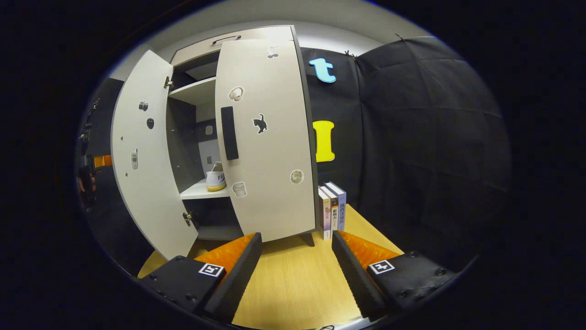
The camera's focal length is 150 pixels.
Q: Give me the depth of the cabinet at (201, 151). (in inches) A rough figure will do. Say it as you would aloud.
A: twenty-six inches
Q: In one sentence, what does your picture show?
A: It shows a fisheye view of my gripper in front of a partly open, sticker-covered cabinet on a wooden surface, with books beside it and dark fabric behind.
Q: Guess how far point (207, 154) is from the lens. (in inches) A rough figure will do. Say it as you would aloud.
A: twenty-six inches
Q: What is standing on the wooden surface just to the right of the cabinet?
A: A few upright books are standing there.
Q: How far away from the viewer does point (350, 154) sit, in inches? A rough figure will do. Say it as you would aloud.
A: thirty-nine inches
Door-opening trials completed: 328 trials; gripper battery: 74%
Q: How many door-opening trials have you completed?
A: I have completed 328 trials.
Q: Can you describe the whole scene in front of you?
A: A pale cabinet with stickers on its doors stands on a light wooden surface, with its left door swung open to show shelves and a white and yellow cup inside. To its right are a few upright books, with a blue letter t and a yellow letter-like shape on the dark backdrop above them. My two black and orange gripper jaws reach in from the bottom of the view.
